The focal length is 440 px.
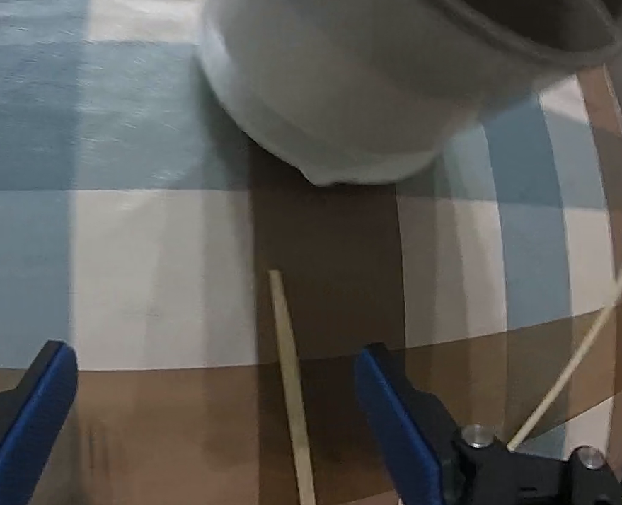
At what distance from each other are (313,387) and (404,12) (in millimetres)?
128

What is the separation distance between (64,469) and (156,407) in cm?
4.2

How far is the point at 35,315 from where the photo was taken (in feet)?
0.403

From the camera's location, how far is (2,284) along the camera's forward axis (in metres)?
0.119

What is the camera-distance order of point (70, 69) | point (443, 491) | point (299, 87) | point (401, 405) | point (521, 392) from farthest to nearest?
1. point (521, 392)
2. point (70, 69)
3. point (299, 87)
4. point (401, 405)
5. point (443, 491)

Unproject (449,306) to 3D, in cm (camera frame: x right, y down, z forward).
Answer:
(6.2, 2.4, 18.7)

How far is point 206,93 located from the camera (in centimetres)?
15.6

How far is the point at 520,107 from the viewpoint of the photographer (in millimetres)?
228

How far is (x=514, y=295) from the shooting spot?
8.06 inches

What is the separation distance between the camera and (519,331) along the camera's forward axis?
0.204 m

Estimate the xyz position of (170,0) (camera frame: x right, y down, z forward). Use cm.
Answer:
(-5.4, -10.7, 15.5)

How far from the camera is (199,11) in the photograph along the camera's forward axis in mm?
159

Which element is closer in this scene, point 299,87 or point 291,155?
point 299,87

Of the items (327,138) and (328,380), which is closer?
(327,138)

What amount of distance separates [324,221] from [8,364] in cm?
12.7

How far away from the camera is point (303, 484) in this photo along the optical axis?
6.00 inches

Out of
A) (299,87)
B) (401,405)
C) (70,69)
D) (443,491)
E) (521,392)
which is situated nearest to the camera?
(443,491)

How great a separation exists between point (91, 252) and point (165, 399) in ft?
0.185

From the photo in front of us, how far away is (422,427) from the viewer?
8.6cm

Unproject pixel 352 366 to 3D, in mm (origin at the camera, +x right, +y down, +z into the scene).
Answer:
(17, 44, 165)

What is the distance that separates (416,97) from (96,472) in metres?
0.153

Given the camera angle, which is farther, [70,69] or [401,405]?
[70,69]

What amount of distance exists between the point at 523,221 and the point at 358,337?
0.118m
